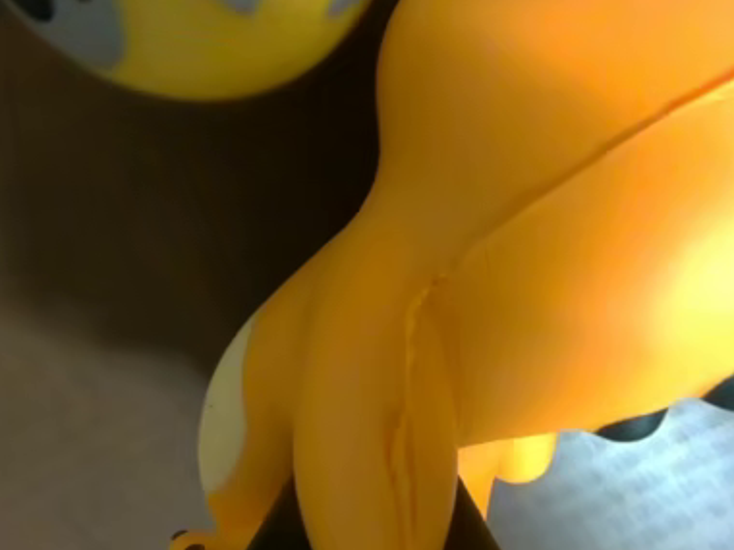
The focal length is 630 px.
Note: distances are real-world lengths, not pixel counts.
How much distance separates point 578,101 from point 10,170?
11.1 cm

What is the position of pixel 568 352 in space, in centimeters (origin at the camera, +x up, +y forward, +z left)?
(-0.9, 7.1, -2.3)

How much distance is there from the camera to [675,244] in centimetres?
6.8

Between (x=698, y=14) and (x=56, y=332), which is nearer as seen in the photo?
(x=698, y=14)

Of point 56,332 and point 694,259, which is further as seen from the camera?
point 56,332

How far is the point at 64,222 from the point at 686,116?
11.5 cm

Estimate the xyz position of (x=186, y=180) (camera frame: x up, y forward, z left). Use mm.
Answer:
(19, 126, 37)

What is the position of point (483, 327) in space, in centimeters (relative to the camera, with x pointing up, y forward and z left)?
(-0.6, 7.2, -1.3)

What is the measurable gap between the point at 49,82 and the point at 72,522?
3.91 inches

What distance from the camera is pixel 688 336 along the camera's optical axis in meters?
0.071

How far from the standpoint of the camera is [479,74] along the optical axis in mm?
72

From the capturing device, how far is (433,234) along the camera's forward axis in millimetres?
73

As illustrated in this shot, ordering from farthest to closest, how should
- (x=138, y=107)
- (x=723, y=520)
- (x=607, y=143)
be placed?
1. (x=723, y=520)
2. (x=138, y=107)
3. (x=607, y=143)

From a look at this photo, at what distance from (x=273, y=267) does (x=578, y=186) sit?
0.077 metres

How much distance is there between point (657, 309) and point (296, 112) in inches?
3.12

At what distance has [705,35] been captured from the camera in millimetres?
67

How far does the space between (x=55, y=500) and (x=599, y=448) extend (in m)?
0.125

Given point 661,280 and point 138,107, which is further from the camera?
point 138,107

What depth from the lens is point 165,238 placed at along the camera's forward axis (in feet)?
0.424

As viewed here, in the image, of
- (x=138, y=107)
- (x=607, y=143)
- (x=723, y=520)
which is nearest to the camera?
(x=607, y=143)

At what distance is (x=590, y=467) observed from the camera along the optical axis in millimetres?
144

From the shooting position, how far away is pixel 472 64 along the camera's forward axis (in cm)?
7.2

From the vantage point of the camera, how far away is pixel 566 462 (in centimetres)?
14.4
